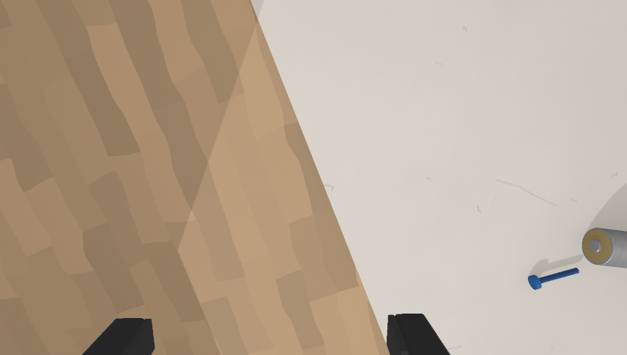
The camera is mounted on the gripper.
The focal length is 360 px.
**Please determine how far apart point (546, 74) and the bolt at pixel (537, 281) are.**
103 mm

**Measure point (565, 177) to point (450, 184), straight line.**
58 mm

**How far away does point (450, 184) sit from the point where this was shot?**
178 mm

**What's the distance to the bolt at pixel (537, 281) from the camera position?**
187 mm

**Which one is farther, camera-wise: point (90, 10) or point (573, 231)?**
Point (573, 231)

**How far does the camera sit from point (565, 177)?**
180 mm

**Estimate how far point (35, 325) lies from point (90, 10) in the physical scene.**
155 mm

